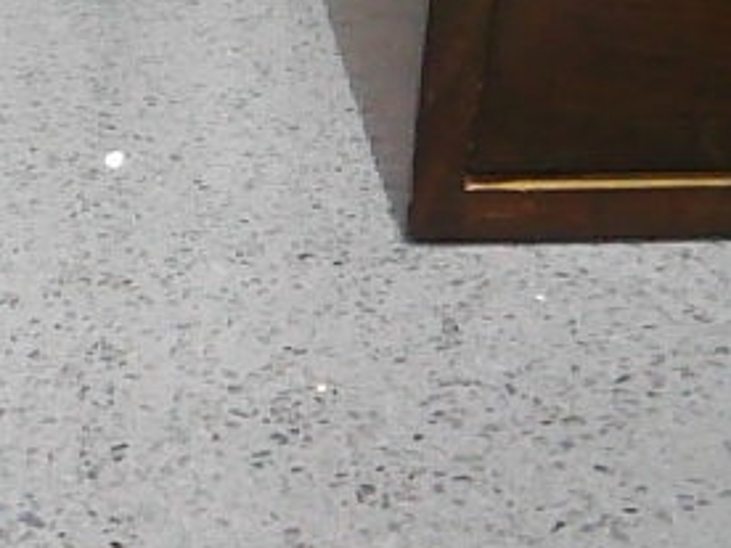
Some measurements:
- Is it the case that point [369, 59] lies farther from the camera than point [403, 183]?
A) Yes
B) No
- A) Yes
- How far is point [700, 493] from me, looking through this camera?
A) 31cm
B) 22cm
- B) 22cm
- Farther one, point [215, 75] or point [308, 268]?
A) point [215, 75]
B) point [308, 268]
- A) point [215, 75]
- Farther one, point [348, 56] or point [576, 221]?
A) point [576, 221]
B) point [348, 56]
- B) point [348, 56]
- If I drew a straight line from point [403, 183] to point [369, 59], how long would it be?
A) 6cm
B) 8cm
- A) 6cm
